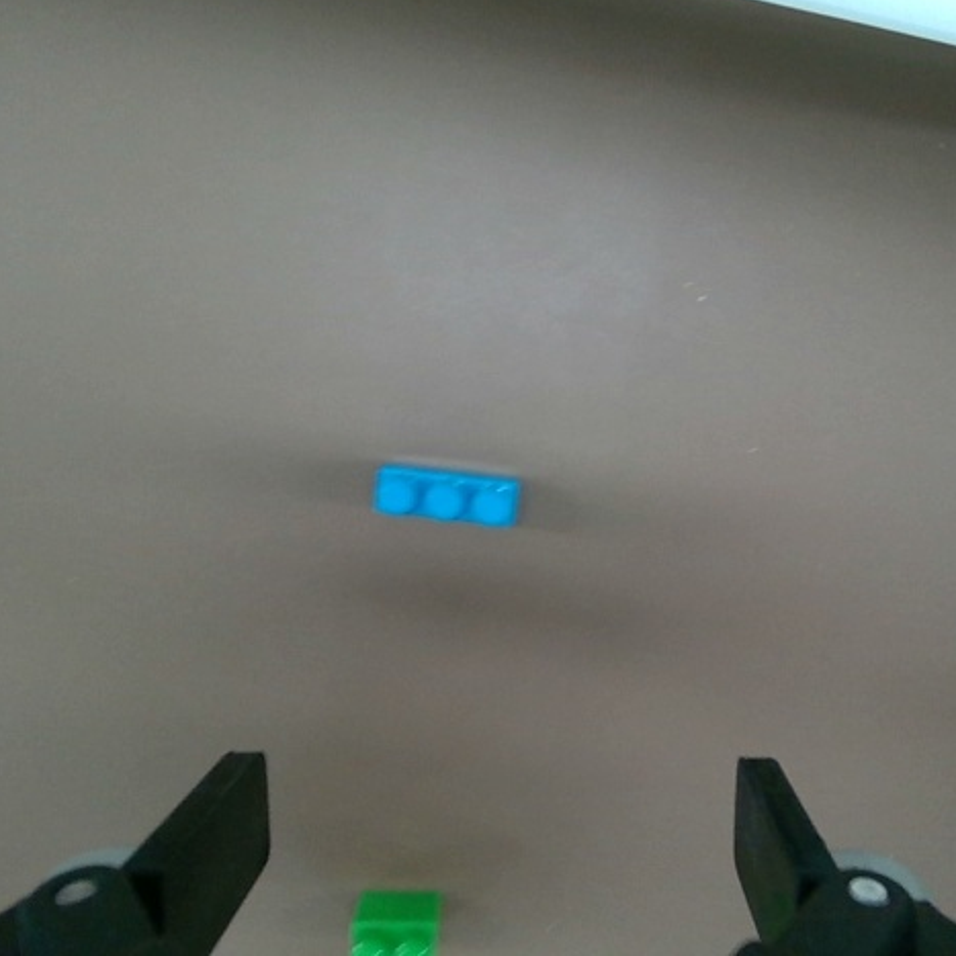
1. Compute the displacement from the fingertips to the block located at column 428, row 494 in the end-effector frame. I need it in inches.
You'd move 3.0 inches left, 0.6 inches up and 14.7 inches forward.
